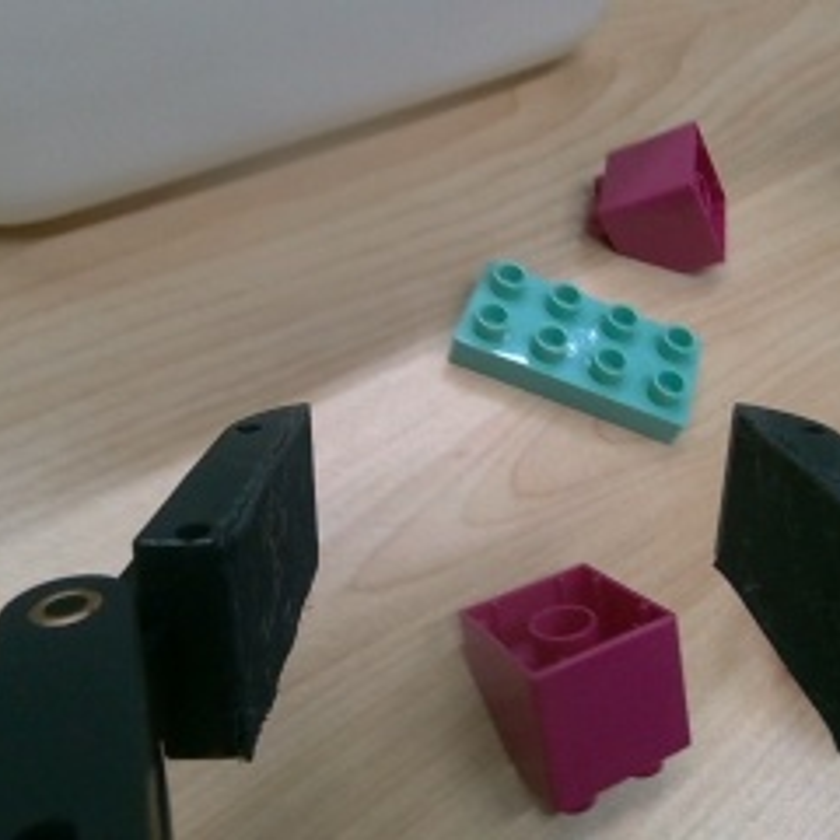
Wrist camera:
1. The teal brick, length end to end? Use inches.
2.4 inches
